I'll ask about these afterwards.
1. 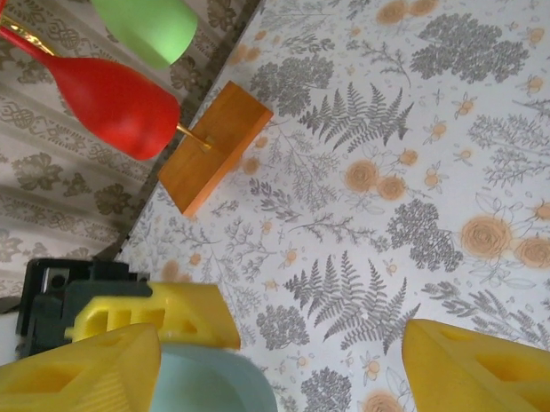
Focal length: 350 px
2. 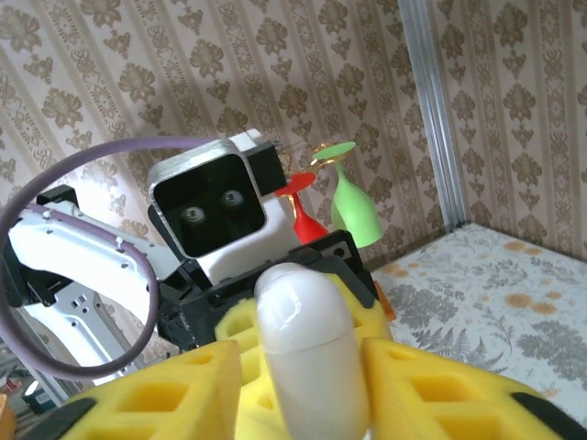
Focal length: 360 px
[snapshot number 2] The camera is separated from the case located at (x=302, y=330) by 3.0 in.
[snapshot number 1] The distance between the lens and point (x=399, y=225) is 14.7 in.
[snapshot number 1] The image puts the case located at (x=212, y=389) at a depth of 4.0 in.
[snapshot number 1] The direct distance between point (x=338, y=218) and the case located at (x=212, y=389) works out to 13.0 in.
